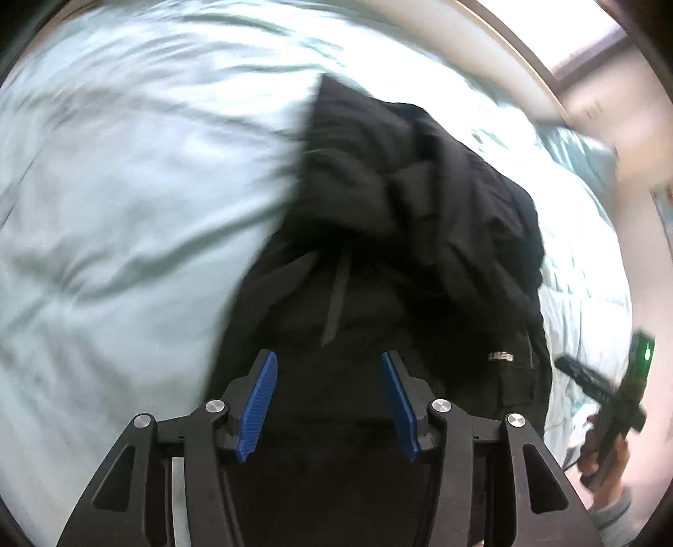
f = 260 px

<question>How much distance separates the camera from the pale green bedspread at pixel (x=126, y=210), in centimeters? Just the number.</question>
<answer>16.8</answer>
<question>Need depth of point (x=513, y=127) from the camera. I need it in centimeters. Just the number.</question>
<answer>54.7</answer>
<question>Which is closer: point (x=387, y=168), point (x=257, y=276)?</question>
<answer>point (x=257, y=276)</answer>
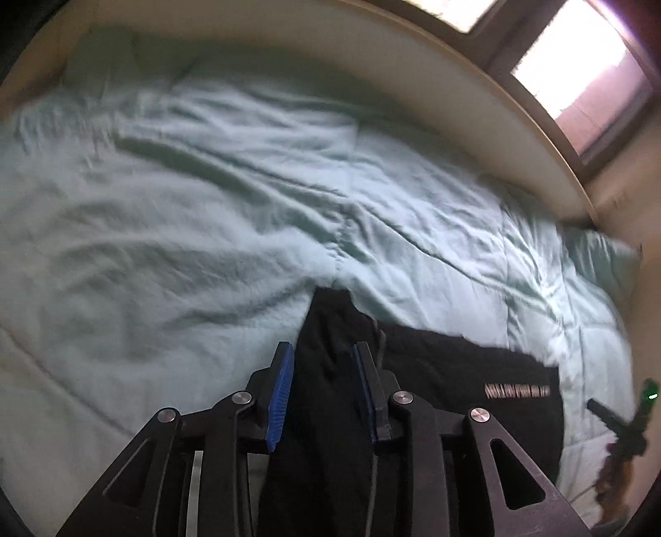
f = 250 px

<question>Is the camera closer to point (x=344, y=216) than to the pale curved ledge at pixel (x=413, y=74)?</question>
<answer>yes</answer>
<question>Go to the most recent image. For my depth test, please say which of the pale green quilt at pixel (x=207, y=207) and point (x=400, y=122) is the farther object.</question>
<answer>point (x=400, y=122)</answer>
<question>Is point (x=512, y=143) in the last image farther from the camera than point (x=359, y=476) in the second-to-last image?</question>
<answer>yes</answer>
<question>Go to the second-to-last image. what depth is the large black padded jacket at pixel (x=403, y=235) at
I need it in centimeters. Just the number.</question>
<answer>23.0</answer>
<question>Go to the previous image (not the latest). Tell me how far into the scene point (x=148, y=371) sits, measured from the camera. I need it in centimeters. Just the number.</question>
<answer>15.1</answer>
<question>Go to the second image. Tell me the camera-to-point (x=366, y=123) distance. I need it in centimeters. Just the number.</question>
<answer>40.4</answer>
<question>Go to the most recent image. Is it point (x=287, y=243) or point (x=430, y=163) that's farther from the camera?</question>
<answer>point (x=430, y=163)</answer>
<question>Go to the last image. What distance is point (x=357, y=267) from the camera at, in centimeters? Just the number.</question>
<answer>29.0</answer>
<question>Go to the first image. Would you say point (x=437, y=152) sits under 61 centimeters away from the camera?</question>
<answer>yes</answer>
